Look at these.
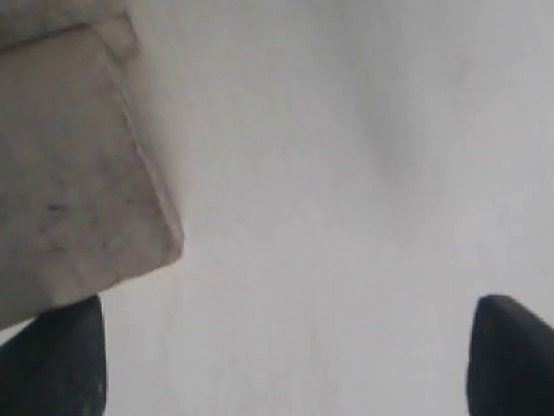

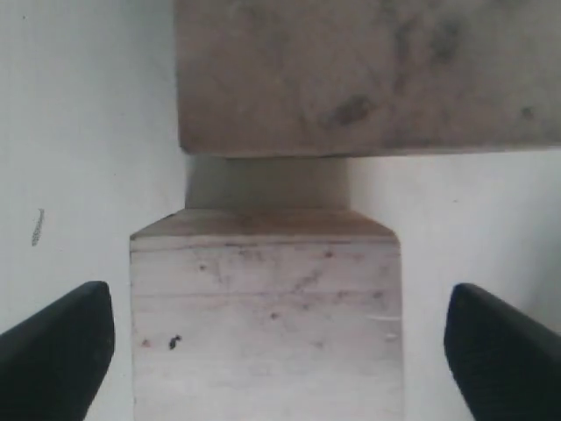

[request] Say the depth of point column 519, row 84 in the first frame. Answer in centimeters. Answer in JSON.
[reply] {"answer_cm": 14.6}
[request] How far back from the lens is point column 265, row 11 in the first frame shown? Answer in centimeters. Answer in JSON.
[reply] {"answer_cm": 13.9}
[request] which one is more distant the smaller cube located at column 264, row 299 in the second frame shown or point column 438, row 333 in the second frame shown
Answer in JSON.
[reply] {"answer": "point column 438, row 333 in the second frame shown"}
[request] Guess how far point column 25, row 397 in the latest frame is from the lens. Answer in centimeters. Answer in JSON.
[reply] {"answer_cm": 8.2}
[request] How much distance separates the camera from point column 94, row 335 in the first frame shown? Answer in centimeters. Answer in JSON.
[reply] {"answer_cm": 11.3}
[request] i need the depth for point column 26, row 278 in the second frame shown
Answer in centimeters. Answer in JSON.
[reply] {"answer_cm": 15.2}
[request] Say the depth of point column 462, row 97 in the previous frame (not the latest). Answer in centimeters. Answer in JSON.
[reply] {"answer_cm": 14.4}
